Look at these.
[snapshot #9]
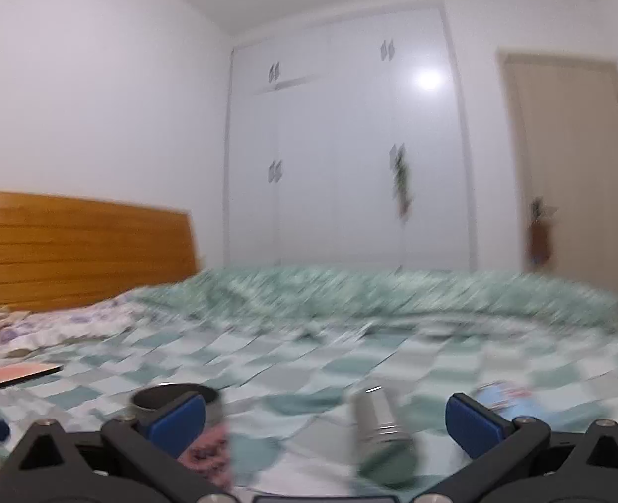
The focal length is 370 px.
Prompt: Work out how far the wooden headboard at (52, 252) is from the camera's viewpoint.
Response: about 1.29 metres

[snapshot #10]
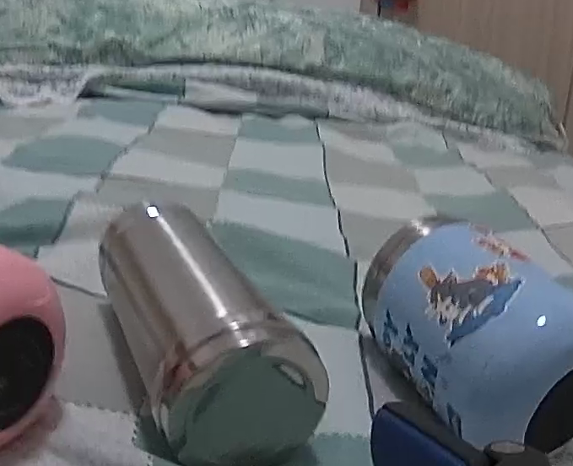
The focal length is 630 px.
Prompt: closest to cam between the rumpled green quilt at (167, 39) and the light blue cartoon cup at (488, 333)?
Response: the light blue cartoon cup

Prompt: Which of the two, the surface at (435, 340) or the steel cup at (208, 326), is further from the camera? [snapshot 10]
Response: the surface at (435, 340)

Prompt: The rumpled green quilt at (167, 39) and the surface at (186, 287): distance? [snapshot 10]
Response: about 0.71 metres

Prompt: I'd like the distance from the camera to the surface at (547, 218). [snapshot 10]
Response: about 0.57 metres

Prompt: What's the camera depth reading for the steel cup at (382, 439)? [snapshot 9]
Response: about 0.29 metres

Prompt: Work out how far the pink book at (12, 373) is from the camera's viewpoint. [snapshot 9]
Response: about 0.59 metres

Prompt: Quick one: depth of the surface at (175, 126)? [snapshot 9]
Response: about 2.20 metres

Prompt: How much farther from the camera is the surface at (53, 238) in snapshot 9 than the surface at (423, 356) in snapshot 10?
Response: 1.05 metres

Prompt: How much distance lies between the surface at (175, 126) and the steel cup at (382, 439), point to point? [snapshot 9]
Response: about 2.34 metres

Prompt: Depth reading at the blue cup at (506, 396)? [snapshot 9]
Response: about 0.30 metres

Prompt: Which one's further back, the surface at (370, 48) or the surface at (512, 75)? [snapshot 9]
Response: the surface at (370, 48)

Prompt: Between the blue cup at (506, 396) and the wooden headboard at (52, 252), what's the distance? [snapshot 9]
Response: about 1.62 metres

